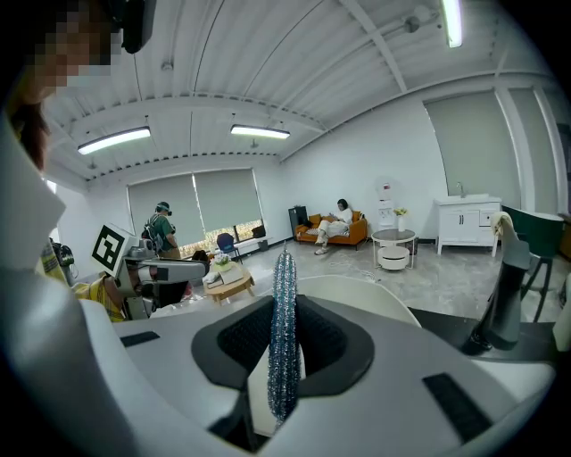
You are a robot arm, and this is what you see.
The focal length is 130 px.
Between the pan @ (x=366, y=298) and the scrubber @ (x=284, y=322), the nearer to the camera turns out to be the scrubber.
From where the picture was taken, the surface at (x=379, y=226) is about 7 ft away.
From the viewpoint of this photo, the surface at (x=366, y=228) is 8 ft away.
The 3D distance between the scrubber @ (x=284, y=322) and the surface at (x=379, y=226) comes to 9 ft.
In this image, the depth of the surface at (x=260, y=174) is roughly 12 ft.
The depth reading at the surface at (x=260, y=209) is 13 ft.
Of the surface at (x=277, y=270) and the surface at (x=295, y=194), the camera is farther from the surface at (x=295, y=194).
